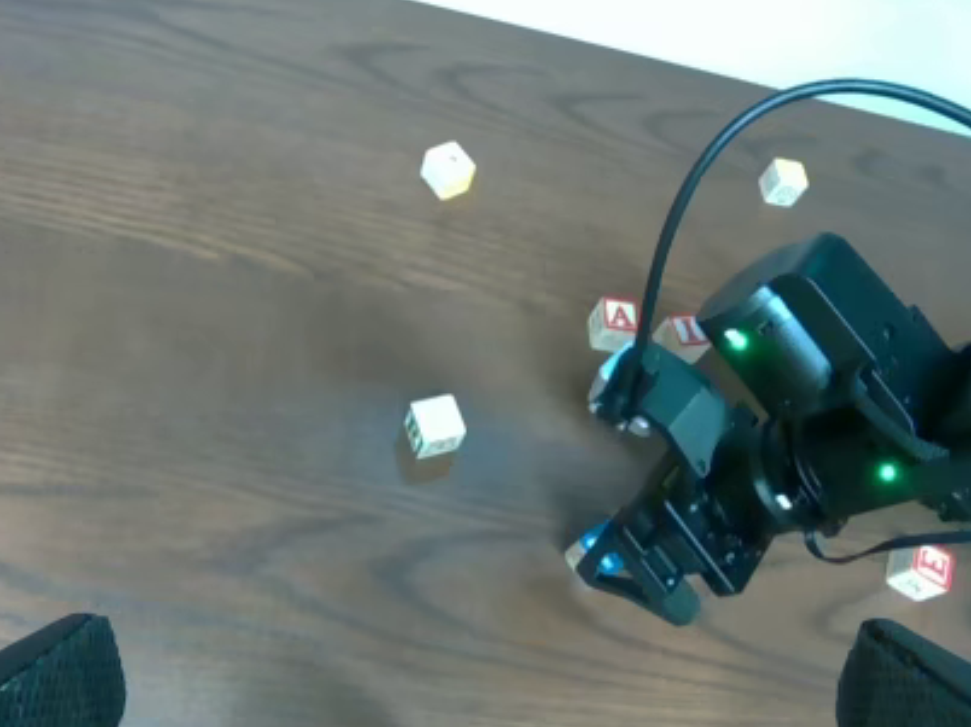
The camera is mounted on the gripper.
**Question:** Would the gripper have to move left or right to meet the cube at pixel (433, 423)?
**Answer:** left

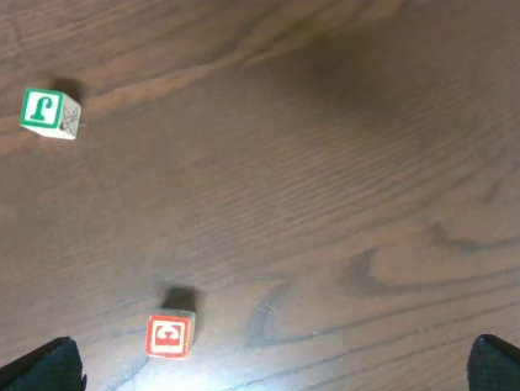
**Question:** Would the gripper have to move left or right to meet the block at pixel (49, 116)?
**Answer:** left

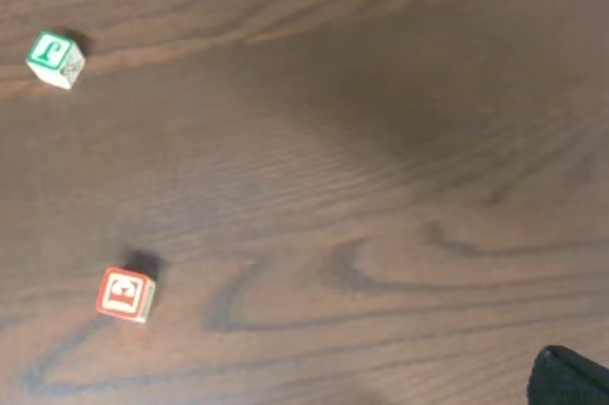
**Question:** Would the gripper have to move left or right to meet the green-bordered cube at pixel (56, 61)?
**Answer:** left

